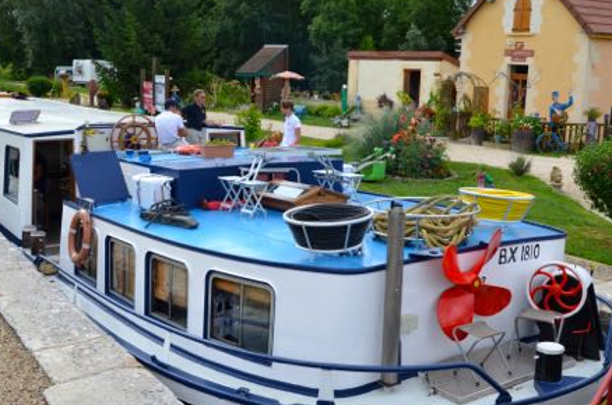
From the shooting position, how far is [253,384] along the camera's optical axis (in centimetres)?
603

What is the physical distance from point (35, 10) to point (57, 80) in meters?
9.27

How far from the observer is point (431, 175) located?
16880 mm

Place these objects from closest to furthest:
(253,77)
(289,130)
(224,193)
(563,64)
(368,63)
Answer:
1. (224,193)
2. (289,130)
3. (563,64)
4. (368,63)
5. (253,77)

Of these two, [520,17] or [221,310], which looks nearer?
[221,310]

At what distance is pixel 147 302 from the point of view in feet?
23.4

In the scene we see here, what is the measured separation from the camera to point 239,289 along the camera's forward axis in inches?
247

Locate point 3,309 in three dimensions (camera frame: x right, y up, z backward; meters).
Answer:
(-3.02, -1.07, -7.35)

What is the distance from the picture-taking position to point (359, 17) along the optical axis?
45.1 metres

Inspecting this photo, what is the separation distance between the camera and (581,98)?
22762mm

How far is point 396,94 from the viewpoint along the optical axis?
94.6 feet

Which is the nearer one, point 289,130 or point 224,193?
point 224,193

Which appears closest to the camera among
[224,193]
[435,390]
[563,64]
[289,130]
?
[435,390]

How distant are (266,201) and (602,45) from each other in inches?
713

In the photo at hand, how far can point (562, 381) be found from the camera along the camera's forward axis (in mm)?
6265

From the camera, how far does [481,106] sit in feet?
84.1

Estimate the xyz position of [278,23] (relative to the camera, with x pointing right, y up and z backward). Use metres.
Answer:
(-1.88, 12.31, -51.59)

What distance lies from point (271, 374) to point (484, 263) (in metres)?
1.94

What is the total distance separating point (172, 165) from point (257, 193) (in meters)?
0.98

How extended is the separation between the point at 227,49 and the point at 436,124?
29.5 meters

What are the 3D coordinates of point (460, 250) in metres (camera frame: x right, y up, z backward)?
(1.30, -0.41, -6.42)

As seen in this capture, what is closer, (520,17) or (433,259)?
(433,259)

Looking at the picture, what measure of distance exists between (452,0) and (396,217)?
38.8 m
